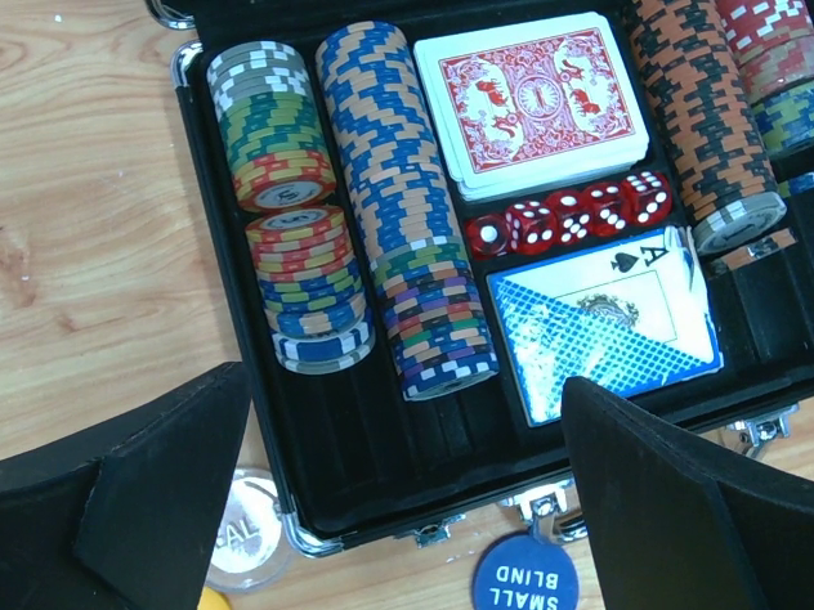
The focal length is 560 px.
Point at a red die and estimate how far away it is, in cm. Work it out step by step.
Pixel: (531, 219)
Opposite edges: (528, 202), (537, 253)
Apparent size = √((537 − 528)² + (253 − 202)²) = 52 px
Real size ≈ 2.2 cm
Depth = focal length × real size ÷ apparent size = 560 × 2.2 ÷ 52 = 23.7 cm
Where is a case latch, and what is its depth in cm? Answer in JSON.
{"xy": [751, 434], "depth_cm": 23.9}
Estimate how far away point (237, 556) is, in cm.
22.7
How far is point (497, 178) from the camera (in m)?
0.234
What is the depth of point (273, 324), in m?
0.211
